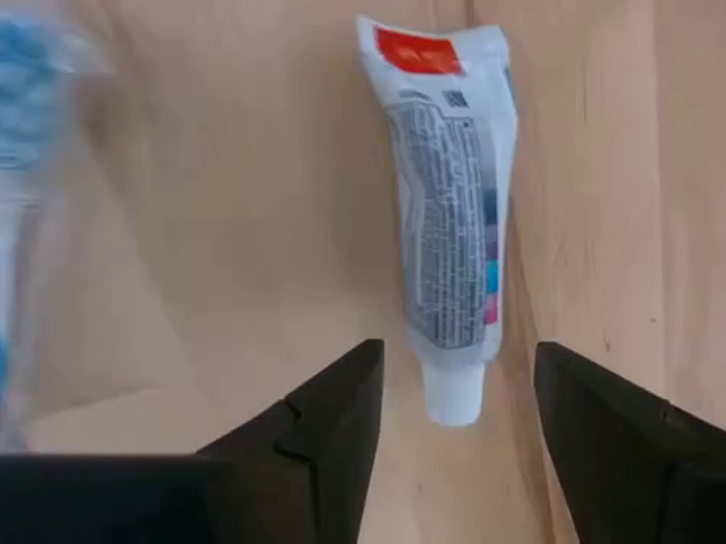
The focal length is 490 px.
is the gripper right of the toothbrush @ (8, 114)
Yes.
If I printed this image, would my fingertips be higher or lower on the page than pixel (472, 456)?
Higher.
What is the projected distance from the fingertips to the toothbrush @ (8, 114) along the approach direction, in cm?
0.5
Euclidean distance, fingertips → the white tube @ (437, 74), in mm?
62
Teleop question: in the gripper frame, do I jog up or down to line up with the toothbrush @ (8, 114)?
up
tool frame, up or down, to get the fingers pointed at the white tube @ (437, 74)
up
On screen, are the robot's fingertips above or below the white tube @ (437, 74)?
Below.
